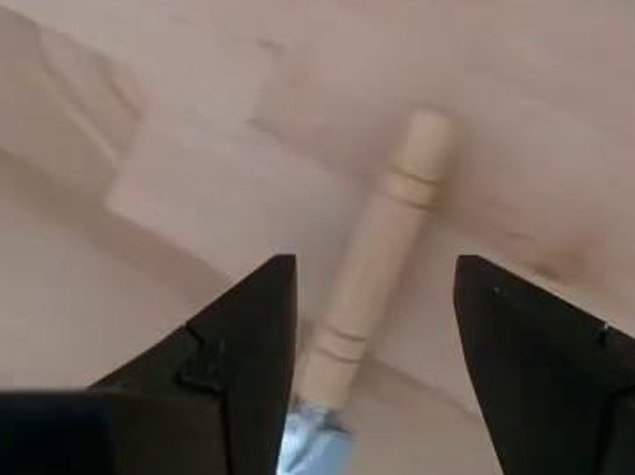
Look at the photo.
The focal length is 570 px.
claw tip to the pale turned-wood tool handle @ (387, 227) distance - 2.1 inches
